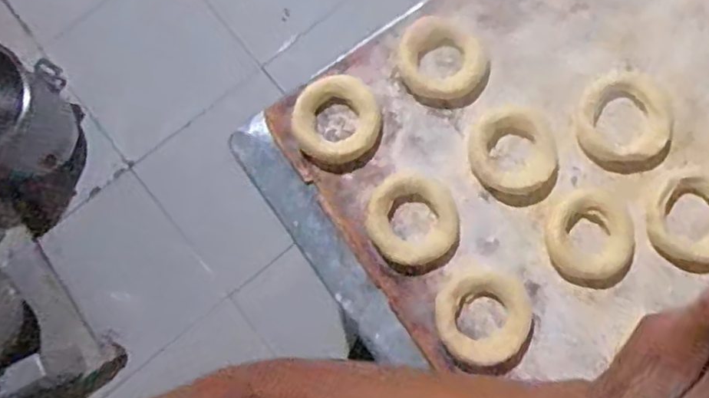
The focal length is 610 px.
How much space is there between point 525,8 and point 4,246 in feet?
4.40

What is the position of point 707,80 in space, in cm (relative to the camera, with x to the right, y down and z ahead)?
(30.1, -10.1, 50.1)

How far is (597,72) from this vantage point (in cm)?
51.4

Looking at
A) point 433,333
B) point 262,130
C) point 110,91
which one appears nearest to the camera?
point 433,333

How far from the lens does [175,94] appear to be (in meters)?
1.62

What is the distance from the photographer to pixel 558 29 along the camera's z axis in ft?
1.74

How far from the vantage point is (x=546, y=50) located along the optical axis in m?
0.53

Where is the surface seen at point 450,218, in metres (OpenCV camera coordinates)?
(0.078, 0.016, 0.490)

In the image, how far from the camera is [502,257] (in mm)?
492

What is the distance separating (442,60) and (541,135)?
110 millimetres

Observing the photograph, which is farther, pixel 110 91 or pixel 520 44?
pixel 110 91

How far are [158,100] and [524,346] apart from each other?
1.40 m

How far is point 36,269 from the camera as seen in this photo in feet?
4.95

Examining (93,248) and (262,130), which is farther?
(93,248)

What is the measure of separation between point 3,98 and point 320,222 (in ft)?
3.88

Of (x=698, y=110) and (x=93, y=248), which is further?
(x=93, y=248)

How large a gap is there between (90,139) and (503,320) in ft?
4.24

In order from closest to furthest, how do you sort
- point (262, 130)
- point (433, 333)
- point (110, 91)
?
point (433, 333)
point (262, 130)
point (110, 91)

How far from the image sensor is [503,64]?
0.53 m

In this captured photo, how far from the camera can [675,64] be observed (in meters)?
0.51

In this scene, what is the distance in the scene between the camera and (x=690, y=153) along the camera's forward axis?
0.49 metres

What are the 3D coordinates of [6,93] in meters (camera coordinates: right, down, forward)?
(-0.767, -0.232, 1.397)

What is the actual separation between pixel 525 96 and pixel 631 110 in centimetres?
8.7
